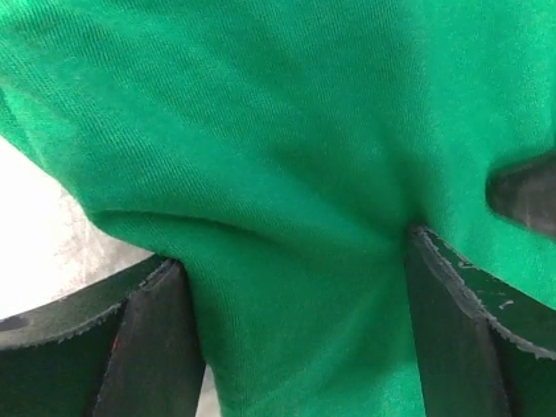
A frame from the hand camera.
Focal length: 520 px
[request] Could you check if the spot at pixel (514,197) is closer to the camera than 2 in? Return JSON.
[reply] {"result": false}
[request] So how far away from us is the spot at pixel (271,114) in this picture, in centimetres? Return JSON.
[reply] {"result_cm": 12.9}
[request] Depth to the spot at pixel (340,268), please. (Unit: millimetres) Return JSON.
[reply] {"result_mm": 146}
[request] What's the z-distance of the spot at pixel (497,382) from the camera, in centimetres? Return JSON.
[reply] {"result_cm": 6.6}
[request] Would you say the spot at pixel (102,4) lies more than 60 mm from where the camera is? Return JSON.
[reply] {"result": true}
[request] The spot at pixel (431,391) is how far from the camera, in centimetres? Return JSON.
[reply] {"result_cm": 11.2}
